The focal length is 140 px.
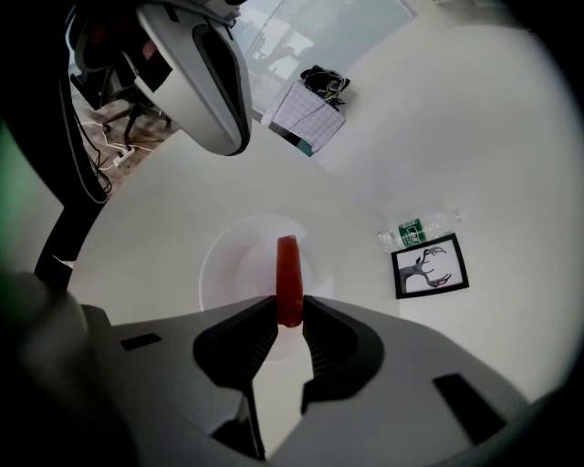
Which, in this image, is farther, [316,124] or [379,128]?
[316,124]

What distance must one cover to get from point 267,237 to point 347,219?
7.83 inches

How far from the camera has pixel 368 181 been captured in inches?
24.50

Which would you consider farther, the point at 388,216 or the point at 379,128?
the point at 379,128

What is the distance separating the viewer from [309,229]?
0.208 metres

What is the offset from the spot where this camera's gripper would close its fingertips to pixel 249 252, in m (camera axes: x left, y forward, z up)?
(0.038, 0.033, 0.031)

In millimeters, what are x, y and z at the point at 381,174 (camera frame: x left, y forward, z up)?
(-423, 563, 269)

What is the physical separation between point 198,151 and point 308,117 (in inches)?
55.15

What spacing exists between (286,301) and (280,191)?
15.4 cm

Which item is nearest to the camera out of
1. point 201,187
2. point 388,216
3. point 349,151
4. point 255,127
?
point 201,187

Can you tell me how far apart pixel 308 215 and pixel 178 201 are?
0.175 meters

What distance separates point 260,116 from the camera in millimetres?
1429

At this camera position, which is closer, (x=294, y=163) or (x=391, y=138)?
(x=294, y=163)

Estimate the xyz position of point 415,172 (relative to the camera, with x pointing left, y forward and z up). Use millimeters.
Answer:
(-484, 413, 230)

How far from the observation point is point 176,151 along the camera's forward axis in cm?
12.7

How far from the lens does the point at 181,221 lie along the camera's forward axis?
112 mm

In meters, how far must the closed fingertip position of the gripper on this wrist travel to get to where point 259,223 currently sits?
0.084

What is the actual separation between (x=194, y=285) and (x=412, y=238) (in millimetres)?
416

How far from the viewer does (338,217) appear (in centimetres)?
26.7

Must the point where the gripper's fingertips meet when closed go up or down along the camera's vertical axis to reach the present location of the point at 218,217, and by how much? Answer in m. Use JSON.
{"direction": "up", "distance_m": 0.068}

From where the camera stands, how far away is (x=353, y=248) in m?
0.262

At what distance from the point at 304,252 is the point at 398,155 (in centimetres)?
69.4

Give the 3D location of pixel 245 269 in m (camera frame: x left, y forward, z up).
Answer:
(0.047, 0.131, -0.038)

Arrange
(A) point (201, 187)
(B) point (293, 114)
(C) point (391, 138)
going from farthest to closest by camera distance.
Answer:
(B) point (293, 114) → (C) point (391, 138) → (A) point (201, 187)

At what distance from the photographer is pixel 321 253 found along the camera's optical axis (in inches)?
8.05

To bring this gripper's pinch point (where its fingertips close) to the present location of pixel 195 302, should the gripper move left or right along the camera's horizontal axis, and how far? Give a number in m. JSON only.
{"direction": "left", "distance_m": 0.078}

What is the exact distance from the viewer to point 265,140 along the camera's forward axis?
0.228 m
